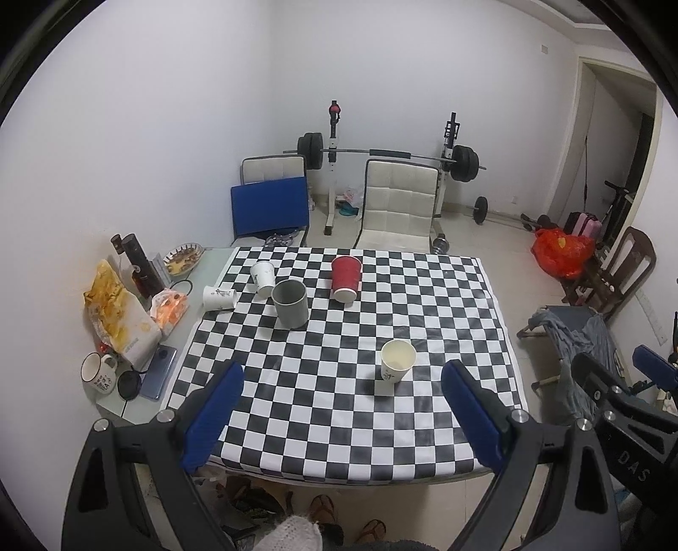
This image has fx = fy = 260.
I want to know how far the checkered tablecloth at <339, 407> is from the dark bottle at <140, 267>. Don't use digits. Answer: sixty-four centimetres
Tell me the distance between the camera and the phone at <159, 373>. Don't use digits. Answer: fifty-one centimetres
what is distance of the spot at pixel <260, 376> to the camera
Don't use digits. Answer: fifty-five centimetres
How far does the camera sit from the checkered tablecloth at <339, 407>? Don't use digits. Answer: fifty centimetres
The white paper cup at <397, 360> and the barbell rack at <382, 153>: which one is nearer to the camera? Answer: the white paper cup
The barbell rack at <382, 153> to the bowl at <183, 259>, how far? Don't use digits. Answer: one hundred eighty-nine centimetres
In this picture, how far from the camera is the bowl at <183, 259>? Don't use digits. Answer: eighty-two centimetres
Estimate, in the real 3D scene, the distance from the phone at <159, 373> to the red cup at <346, 278>. Don't use digits. Answer: fifty-six centimetres
